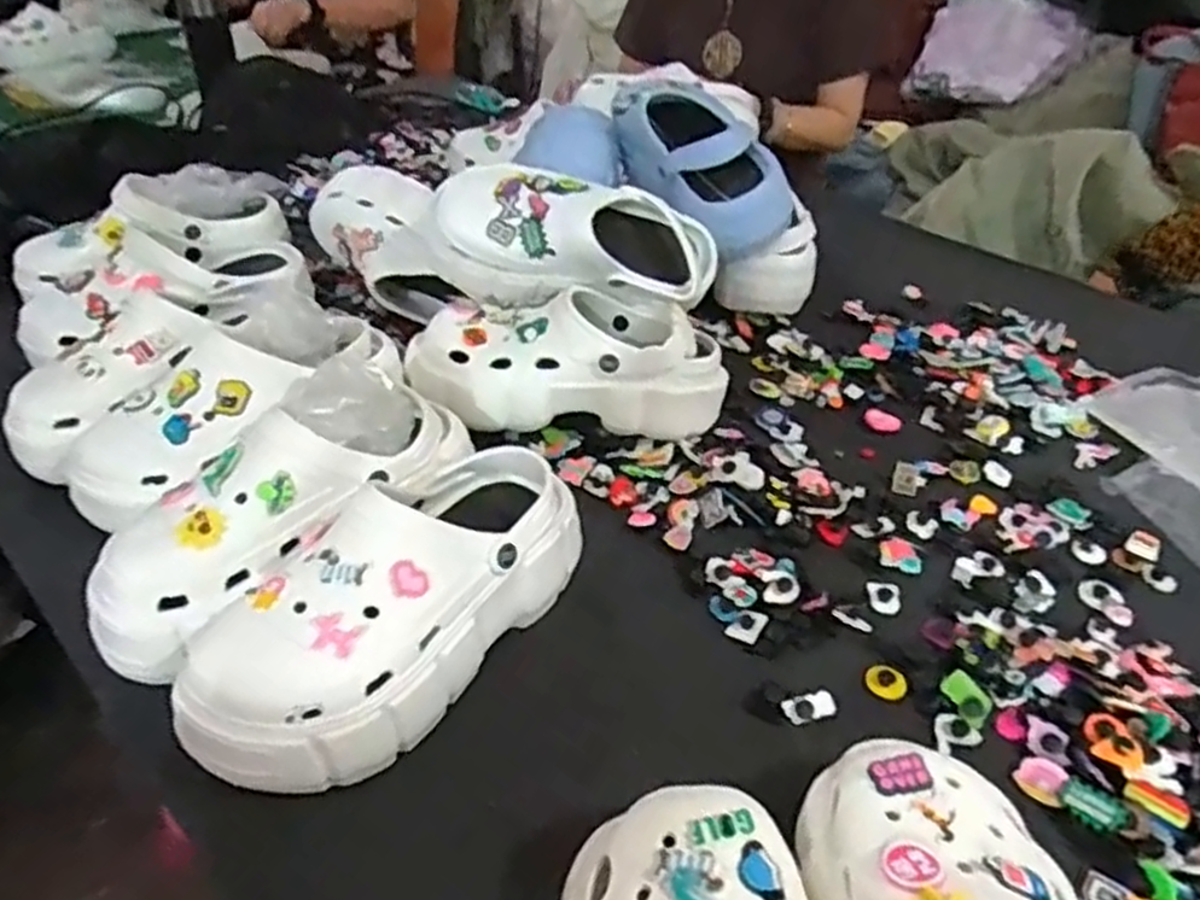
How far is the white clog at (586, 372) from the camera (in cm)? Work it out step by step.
Endpoints: (404, 357), (727, 370)
Actual size ≈ 27.2 cm
Size in the image = √((727 - 404)² + (370 - 357)²) = 323 px
Focal length ≈ 880 px
Distance from the camera = focal length · actual size / size in the image = 880 · 27.2 / 323 = 74.1 cm
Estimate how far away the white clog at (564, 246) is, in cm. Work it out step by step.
Endpoints: (424, 225), (715, 276)
Actual size ≈ 25.3 cm
Size in the image = √((715 - 424)² + (276 - 225)²) = 295 px
Distance from the camera = focal length · actual size / size in the image = 880 · 25.3 / 295 = 75.5 cm
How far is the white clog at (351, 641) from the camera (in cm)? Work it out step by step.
Endpoints: (208, 772), (554, 473)
Actual size ≈ 27.0 cm
Size in the image = √((554 - 208)² + (772 - 473)²) = 457 px
Distance from the camera = focal length · actual size / size in the image = 880 · 27.0 / 457 = 52.0 cm
